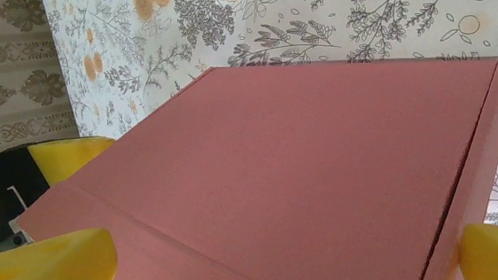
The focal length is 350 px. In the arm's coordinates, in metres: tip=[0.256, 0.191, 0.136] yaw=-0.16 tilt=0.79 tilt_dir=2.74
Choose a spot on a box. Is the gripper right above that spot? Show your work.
Box: at (299, 190)
Where the gripper would land: (318, 221)
Offset right in the picture ≈ -0.016 m
Offset up in the picture ≈ -0.001 m
Picture right, in the arm's axes = (cos(yaw), sin(yaw)) = (cos(-0.16), sin(-0.16)) = (0.987, -0.159)
Picture up, in the arm's axes = (-sin(yaw), cos(yaw)) = (0.159, 0.987)
Move = offset right × picture right + offset up × picture up = -0.016 × (0.987, -0.159) + (-0.001) × (0.159, 0.987) = (-0.016, 0.002) m
Goal = tip + move = (0.256, 0.191) + (-0.016, 0.002) = (0.240, 0.193) m
Length of the move = √((-0.016)² + 0.002²) = 0.016 m
Lined up (within 0.02 m)? 0.016 < 0.02, so yes
